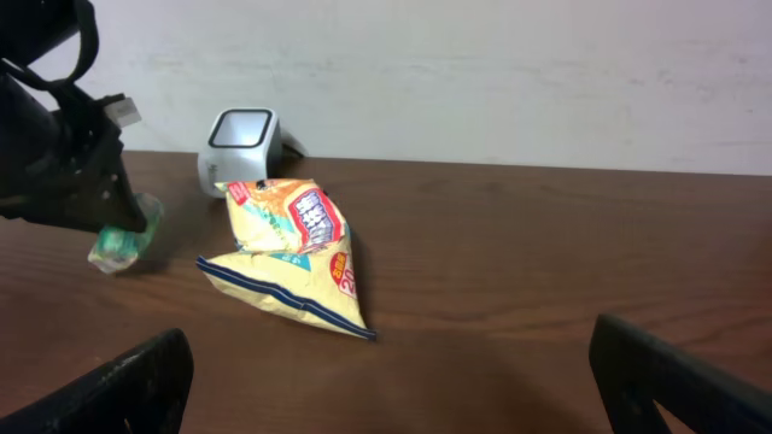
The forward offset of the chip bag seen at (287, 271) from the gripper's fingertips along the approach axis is 16.5 cm.
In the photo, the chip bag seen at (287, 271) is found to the left of the gripper.
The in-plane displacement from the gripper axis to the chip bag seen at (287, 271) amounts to 6.9 cm left and 8.2 cm down.
